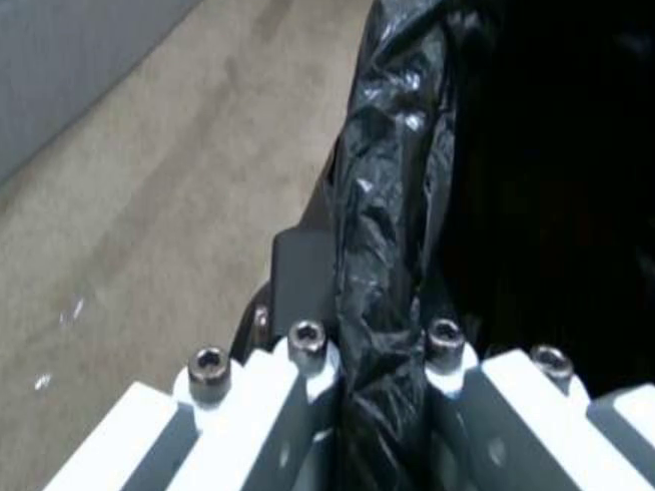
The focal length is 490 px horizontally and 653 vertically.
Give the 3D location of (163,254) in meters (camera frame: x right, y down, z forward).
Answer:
(-0.208, 0.008, 0.611)

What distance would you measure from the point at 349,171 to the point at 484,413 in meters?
0.045

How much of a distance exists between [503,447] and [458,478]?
1.7cm

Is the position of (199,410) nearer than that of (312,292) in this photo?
Yes

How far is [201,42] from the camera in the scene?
0.930 metres

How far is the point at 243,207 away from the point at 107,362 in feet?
0.837

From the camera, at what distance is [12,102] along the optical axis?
574 millimetres

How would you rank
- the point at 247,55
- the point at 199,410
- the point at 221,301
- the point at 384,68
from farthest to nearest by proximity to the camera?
the point at 247,55 → the point at 221,301 → the point at 384,68 → the point at 199,410

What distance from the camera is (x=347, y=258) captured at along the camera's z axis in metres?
0.102

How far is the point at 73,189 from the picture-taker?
0.634 metres

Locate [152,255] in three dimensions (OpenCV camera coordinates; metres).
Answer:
(-0.220, 0.009, 0.607)

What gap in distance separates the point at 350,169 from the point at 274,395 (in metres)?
0.041

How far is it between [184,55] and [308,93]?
0.238m

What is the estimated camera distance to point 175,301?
57.6cm

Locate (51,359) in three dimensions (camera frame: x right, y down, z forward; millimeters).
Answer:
(-287, 89, 495)

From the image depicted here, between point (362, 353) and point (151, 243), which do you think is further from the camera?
point (151, 243)

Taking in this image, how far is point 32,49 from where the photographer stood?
58.2 cm

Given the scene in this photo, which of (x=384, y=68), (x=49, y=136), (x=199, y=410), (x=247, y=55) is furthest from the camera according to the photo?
(x=247, y=55)

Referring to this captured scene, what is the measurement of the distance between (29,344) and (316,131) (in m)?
0.512

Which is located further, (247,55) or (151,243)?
(247,55)

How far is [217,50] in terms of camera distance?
0.929 metres

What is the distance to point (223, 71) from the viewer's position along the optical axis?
89.2 centimetres

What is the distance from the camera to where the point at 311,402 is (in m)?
0.094
